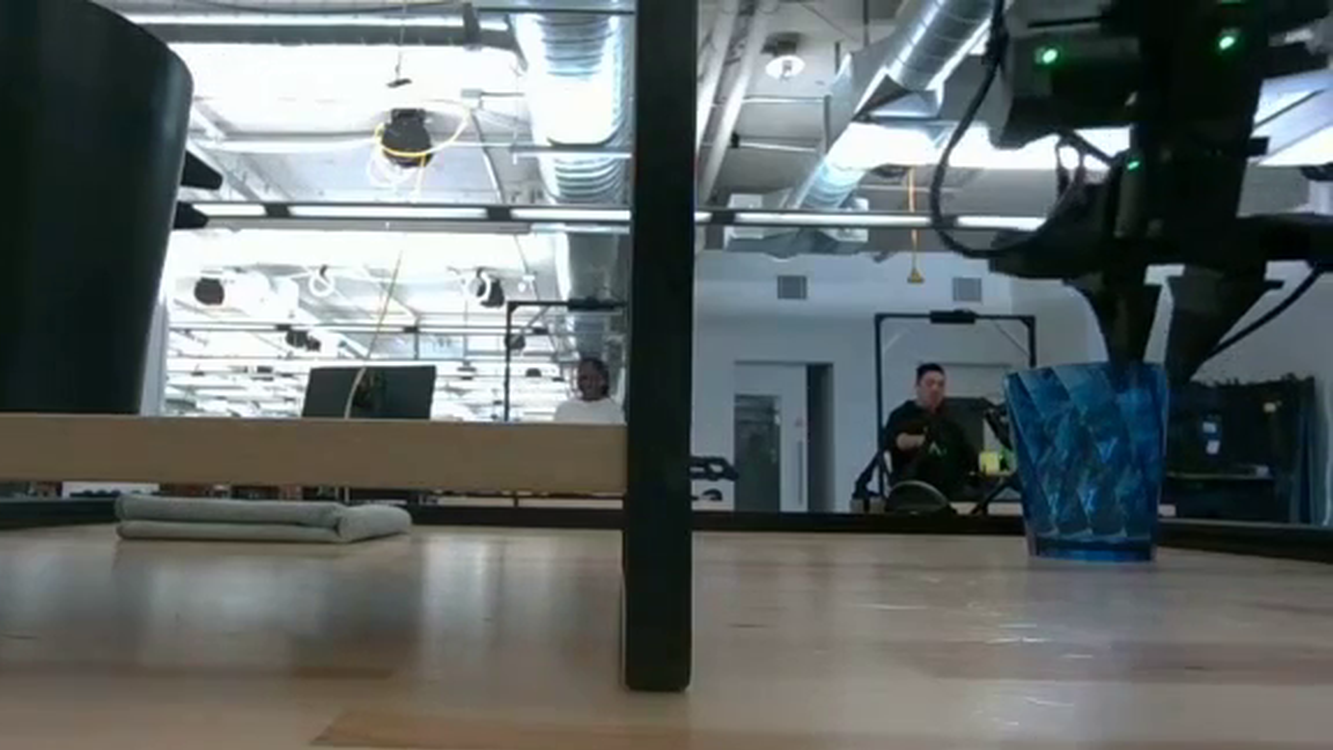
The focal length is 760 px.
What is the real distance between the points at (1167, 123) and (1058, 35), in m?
0.08
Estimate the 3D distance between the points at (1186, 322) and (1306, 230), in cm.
7.1
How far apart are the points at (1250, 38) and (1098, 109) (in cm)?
7.1
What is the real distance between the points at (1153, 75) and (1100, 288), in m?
0.12
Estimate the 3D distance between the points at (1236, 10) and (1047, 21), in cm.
8.6
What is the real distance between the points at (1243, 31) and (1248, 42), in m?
0.007
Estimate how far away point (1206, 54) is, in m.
0.40
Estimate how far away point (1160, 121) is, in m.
0.41
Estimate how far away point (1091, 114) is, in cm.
42.2
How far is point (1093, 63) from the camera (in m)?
0.41
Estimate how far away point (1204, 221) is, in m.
0.41
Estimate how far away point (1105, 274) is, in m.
0.43
